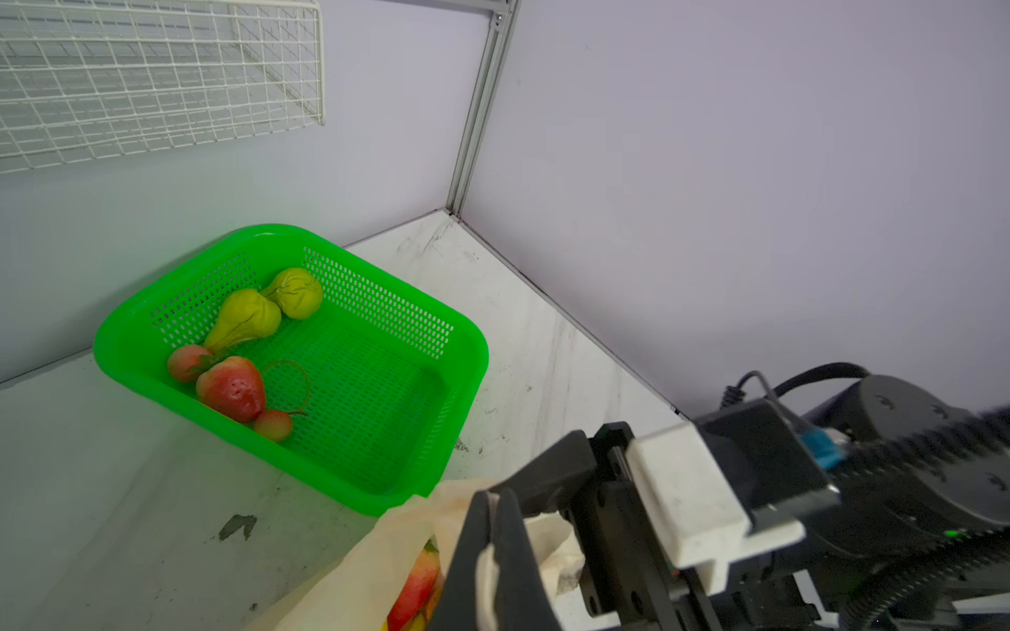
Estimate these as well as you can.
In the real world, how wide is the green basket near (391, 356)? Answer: 265 mm
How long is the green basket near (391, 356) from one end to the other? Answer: 375 mm
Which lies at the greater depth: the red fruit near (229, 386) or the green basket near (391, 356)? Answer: the green basket
